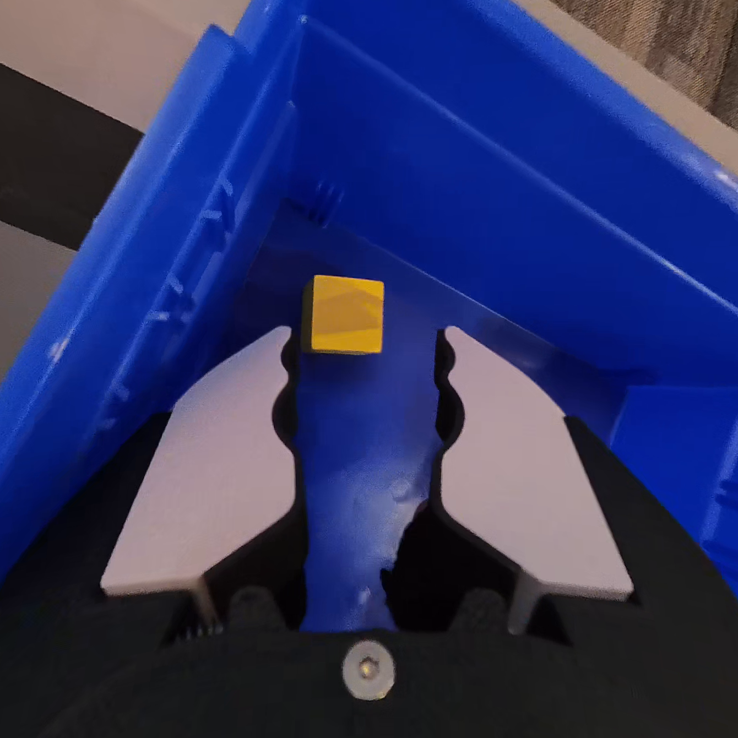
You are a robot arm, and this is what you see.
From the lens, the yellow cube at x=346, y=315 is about 6 inches away.
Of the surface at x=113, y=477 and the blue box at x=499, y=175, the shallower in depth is the surface at x=113, y=477.
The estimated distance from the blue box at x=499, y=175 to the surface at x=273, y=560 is 4 inches.
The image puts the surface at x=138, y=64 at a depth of 6 inches.
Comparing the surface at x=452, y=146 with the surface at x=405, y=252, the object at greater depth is the surface at x=405, y=252.
